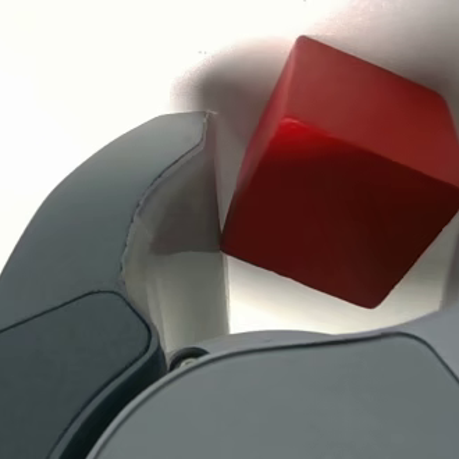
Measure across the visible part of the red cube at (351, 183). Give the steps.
Physical size: about 5.4 cm
Opposite edges: (309, 285), (396, 76)
Apparent size = sqrt((396 - 309)^2 + (285 - 76)^2) = 226 px
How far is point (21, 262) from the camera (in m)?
0.082
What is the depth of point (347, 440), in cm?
5.1
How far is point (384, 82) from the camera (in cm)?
12.6
